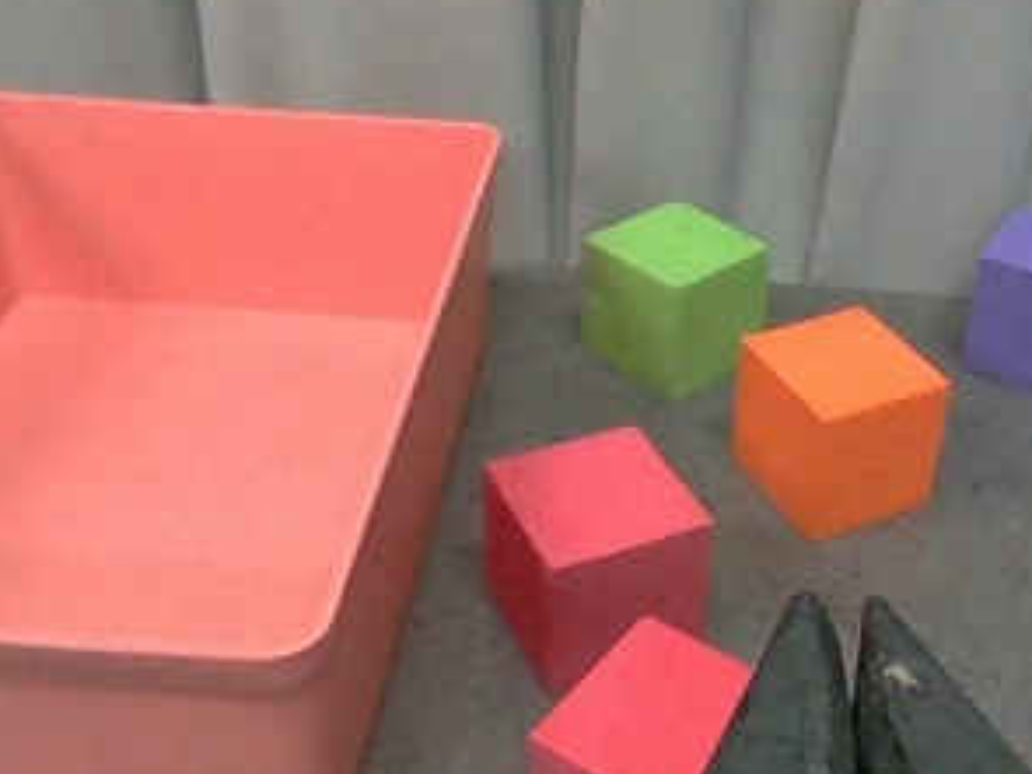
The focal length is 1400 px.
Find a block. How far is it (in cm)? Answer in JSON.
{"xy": [837, 425], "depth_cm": 52.3}
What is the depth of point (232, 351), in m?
0.636
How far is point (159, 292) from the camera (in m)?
0.663
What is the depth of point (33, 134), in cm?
62.2
